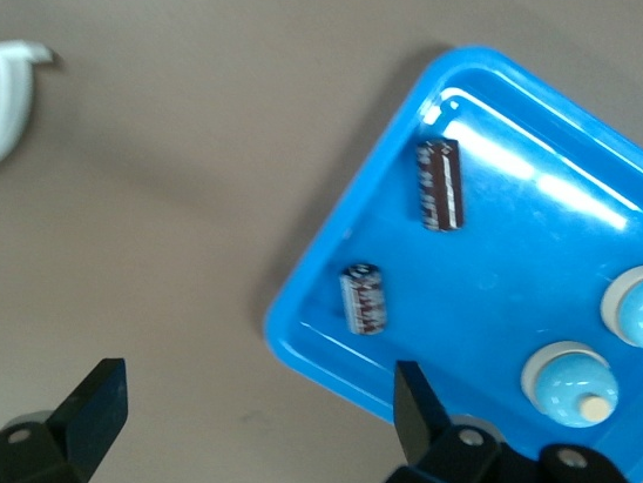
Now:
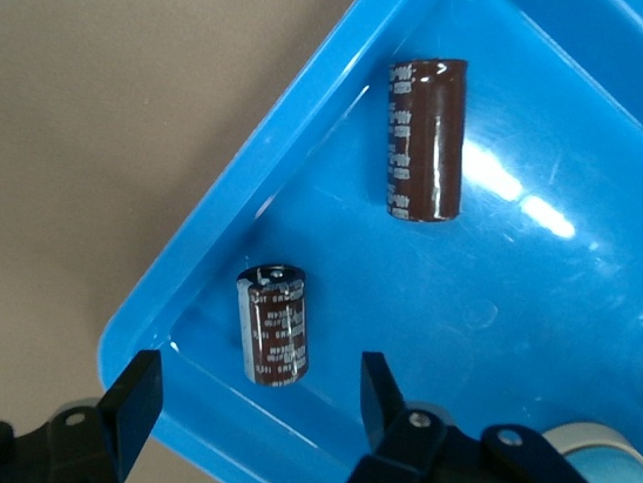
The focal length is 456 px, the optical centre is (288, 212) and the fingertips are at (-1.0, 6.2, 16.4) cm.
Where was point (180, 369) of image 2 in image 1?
[307, 334]
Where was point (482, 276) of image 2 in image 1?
[486, 257]
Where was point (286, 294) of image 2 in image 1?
[371, 281]
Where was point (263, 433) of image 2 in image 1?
[364, 366]
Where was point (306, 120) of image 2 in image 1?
[370, 185]
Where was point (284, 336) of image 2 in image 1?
[373, 305]
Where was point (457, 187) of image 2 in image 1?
[461, 210]
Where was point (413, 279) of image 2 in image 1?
[444, 263]
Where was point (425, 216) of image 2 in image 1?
[446, 228]
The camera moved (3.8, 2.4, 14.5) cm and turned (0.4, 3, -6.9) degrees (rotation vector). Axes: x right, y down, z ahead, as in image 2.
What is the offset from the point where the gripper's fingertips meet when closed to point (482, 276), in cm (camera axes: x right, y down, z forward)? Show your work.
In image 1: (486, 257)
Lens distortion: small
Corrected for the turn = (486, 257) rotated by (-0.4, -3, 6.9) degrees = (452, 281)
Parallax in x = 452 - 482 = -30 px
Pixels from centre = 452 - 288 = 164 px
Depth = (focal length × move right - pixels from centre × move ahead) / parallax = (456 × 3.8 - 164 × 14.5) / (-30) = (1732.8 - 2378) / (-30) = -645.2 / (-30) = 21.5 cm
Right of the camera = (x - centre x) × depth / focal length = (482 - 288) × 21.5 / 456 = 9.1 cm
Down from the camera = (y - centre y) × depth / focal length = (276 - 212) × 21.5 / 456 = 3.0 cm
Offset = (right, down, depth) - fingertips = (9.1, 3.0, 21.5) - (-1.0, 6.2, 16.4) = (10.1, -3.2, 5.1) cm
Is that point where the fingertips would close? no
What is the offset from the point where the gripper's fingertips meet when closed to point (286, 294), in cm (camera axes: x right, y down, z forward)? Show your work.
In image 1: (371, 281)
Lens distortion: small
Corrected for the turn = (371, 281) rotated by (-0.4, -3, 6.9) degrees = (338, 292)
Parallax in x = 338 - 286 = 52 px
Pixels from centre = 338 - 288 = 50 px
Depth = (focal length × move right - pixels from centre × move ahead) / parallax = (456 × 3.8 - 50 × 14.5) / 52 = (1732.8 - 725) / 52 = 1007.8 / 52 = 19.4 cm
Right of the camera = (x - centre x) × depth / focal length = (286 - 288) × 19.4 / 456 = -0.1 cm
Down from the camera = (y - centre y) × depth / focal length = (294 - 212) × 19.4 / 456 = 3.5 cm
Offset = (right, down, depth) - fingertips = (-0.1, 3.5, 19.4) - (-1.0, 6.2, 16.4) = (0.9, -2.7, 3.0) cm
Is that point where the fingertips would close? no
